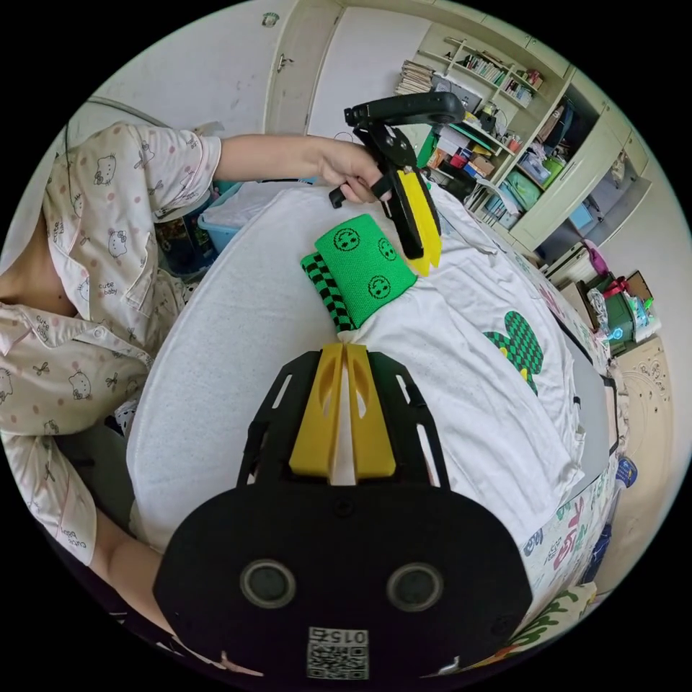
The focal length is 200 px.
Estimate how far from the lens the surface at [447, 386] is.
0.388 metres

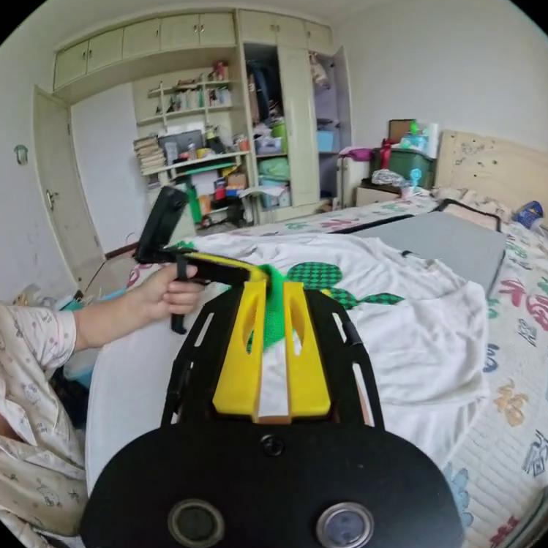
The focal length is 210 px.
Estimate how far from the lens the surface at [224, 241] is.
1.367 metres

